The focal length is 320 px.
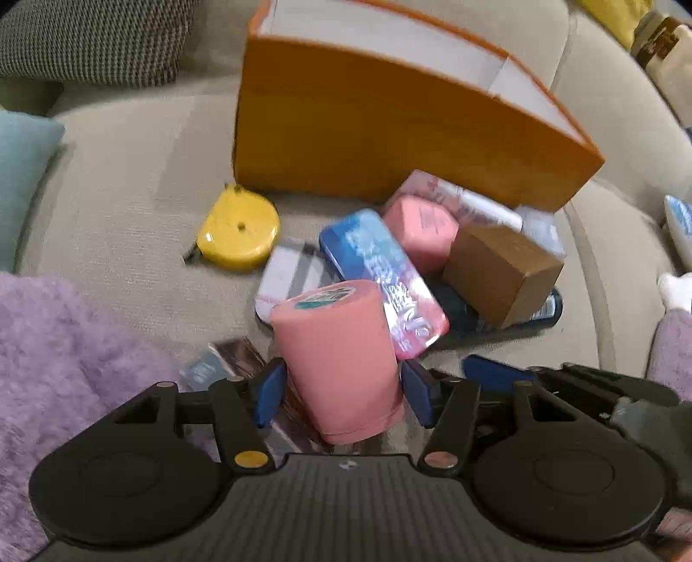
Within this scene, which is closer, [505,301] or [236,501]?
[236,501]

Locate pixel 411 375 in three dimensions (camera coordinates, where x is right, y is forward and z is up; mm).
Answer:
(27, 127, -34)

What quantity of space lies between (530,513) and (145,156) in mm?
303

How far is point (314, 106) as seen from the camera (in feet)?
0.535

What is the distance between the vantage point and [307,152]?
0.195 metres

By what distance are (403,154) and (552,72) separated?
40.4 cm

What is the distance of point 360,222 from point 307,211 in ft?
0.159

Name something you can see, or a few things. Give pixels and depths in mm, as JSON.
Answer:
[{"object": "pink cylinder", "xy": [341, 355], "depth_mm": 127}]

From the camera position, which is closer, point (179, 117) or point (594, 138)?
point (179, 117)

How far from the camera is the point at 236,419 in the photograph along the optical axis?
76 mm

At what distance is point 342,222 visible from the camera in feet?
0.654

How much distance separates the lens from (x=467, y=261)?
20.3cm

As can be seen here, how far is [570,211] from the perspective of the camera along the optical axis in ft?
1.214

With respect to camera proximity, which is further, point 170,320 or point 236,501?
point 170,320

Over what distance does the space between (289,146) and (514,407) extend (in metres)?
0.186

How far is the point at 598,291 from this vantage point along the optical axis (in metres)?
0.326

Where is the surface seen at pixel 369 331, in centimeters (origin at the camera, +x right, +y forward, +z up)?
(1.0, 13.0, -1.6)

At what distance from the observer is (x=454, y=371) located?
220mm
